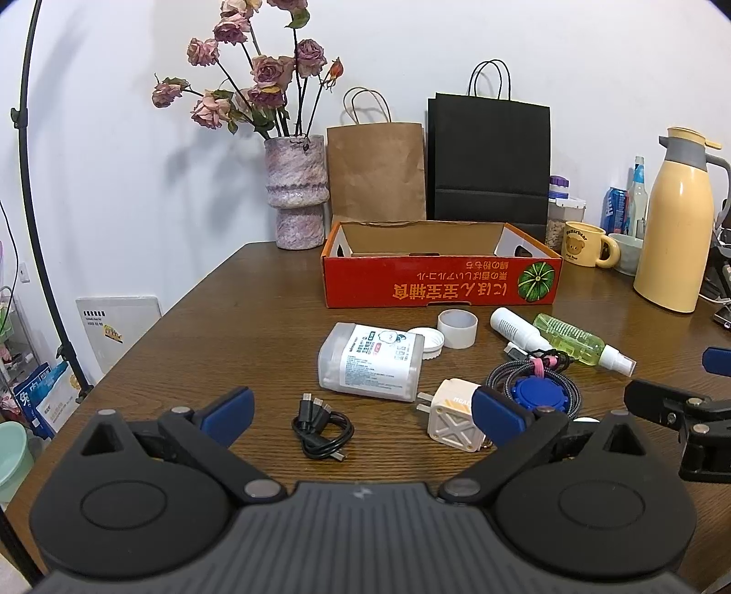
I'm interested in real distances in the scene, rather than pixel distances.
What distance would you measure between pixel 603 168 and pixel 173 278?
4.060 feet

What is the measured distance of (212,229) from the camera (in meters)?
0.82

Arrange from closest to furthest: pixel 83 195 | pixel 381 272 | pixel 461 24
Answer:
pixel 381 272
pixel 461 24
pixel 83 195

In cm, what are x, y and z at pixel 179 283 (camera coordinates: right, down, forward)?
(-53.1, -6.4, 88.5)

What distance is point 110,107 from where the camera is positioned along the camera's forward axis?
0.65m

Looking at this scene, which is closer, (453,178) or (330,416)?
(330,416)

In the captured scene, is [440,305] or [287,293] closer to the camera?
[440,305]

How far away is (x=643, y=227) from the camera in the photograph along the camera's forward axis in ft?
2.14

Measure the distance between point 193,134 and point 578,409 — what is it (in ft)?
3.05

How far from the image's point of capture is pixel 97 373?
1.07 meters

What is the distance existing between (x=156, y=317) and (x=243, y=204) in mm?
477

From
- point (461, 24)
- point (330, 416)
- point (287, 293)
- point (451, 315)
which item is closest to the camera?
point (330, 416)

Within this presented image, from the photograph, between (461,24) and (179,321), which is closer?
(179,321)

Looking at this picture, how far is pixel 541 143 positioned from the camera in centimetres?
58.3

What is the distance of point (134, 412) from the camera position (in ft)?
0.85

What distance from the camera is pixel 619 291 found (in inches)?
19.08

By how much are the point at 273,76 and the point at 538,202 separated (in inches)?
22.80

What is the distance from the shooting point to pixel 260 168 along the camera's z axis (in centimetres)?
74.9

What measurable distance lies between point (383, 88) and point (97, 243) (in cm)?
95.5

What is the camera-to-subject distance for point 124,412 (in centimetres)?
26.0

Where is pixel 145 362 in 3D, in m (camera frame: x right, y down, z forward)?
(-0.257, 0.067, 0.338)

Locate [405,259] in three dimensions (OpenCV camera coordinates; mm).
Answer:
(52, -57, 417)

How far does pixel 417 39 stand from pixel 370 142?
0.29m
